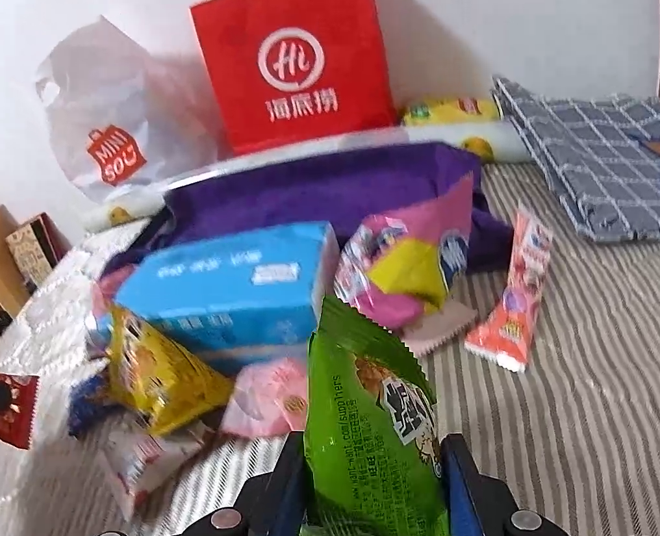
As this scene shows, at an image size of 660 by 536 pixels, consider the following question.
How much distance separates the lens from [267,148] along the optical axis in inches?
21.17

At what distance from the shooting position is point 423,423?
0.099m

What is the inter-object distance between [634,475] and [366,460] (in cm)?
15.2

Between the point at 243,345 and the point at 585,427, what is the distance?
196 millimetres

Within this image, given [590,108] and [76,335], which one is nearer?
[76,335]

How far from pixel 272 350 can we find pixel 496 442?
13.4 centimetres

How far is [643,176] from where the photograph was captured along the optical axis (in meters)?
0.316

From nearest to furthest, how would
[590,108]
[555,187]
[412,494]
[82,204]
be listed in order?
1. [412,494]
2. [555,187]
3. [590,108]
4. [82,204]

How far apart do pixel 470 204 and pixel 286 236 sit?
11.6cm

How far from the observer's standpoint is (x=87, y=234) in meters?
0.581

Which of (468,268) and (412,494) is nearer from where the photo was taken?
(412,494)

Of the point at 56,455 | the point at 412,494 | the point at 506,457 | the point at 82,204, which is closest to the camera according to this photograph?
the point at 412,494

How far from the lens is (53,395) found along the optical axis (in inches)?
10.95

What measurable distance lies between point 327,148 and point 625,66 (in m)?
0.497

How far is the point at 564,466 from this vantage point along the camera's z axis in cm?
14.8

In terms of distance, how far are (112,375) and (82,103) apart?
429mm

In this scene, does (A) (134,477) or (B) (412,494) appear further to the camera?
(A) (134,477)

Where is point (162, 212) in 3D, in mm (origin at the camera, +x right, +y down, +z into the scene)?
(-202, -73, 451)

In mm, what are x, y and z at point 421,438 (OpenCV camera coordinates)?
(24, 44, 96)

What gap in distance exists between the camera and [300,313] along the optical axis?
20.8 centimetres

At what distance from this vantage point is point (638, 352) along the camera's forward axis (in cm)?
18.9

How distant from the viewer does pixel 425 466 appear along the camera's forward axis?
8.9 centimetres

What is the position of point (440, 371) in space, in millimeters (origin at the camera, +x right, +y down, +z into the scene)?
(63, 58, 215)
